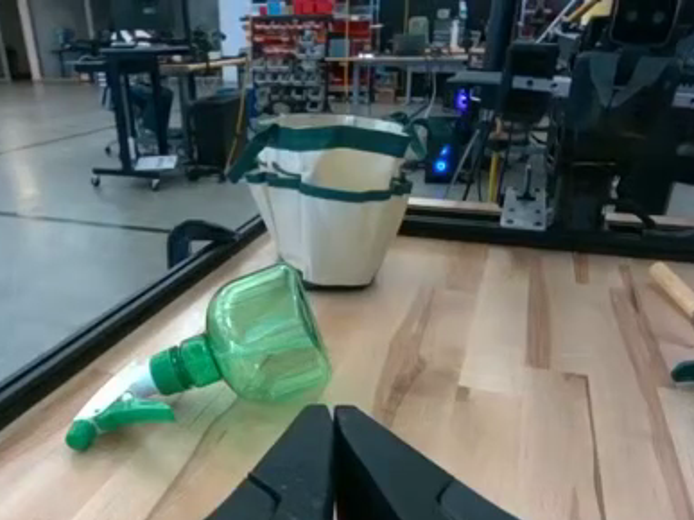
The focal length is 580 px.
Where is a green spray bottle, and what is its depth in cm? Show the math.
Pixel: (257, 350)
Endpoints: (90, 400), (314, 319)
Size in pixels = √((314 - 90)² + (400 - 319)²) = 238 px
Physical size ≈ 15.7 cm
Distance from the camera = focal length × physical size / size in pixels = 580 × 15.7 / 238 = 38.3 cm
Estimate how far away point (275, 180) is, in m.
0.54
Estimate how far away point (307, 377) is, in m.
0.38
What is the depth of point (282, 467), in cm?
7.8
